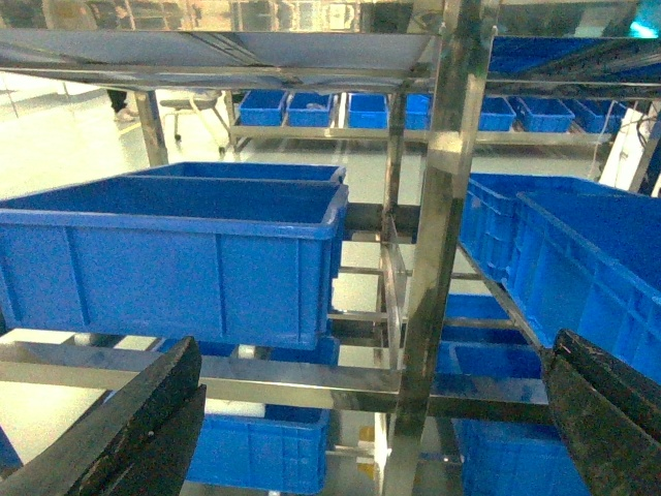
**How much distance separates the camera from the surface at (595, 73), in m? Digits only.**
0.588

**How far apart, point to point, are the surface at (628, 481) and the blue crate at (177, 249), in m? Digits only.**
0.501

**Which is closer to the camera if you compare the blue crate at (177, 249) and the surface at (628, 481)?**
surface at (628, 481)

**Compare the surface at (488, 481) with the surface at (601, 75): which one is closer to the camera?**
surface at (601, 75)

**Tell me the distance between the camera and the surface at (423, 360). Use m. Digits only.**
0.458

